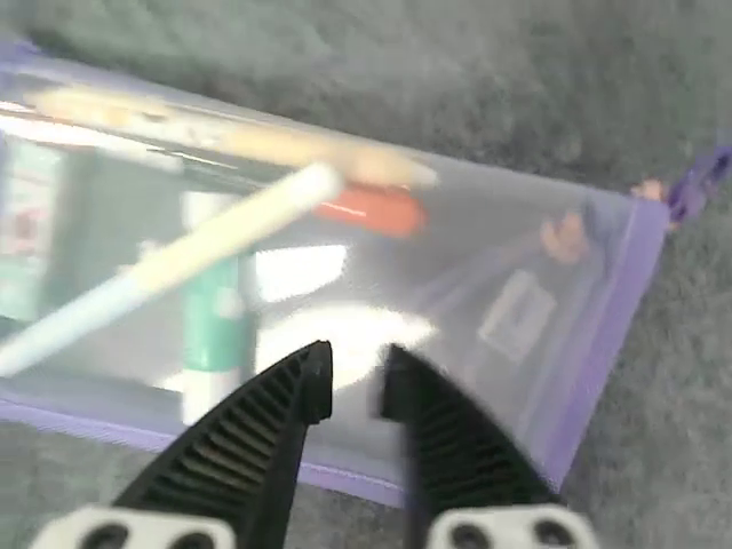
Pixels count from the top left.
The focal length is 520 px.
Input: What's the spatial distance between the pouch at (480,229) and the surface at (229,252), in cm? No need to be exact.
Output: roughly 10 centimeters
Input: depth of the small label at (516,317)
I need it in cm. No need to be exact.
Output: The small label at (516,317) sits about 20 centimeters away.
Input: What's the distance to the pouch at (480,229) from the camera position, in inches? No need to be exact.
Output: 8 inches.
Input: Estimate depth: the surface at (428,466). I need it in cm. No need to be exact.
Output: Somewhere near 9 centimeters.
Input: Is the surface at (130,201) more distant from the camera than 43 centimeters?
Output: No.
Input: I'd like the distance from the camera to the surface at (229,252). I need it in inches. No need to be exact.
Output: I'd say 8 inches.
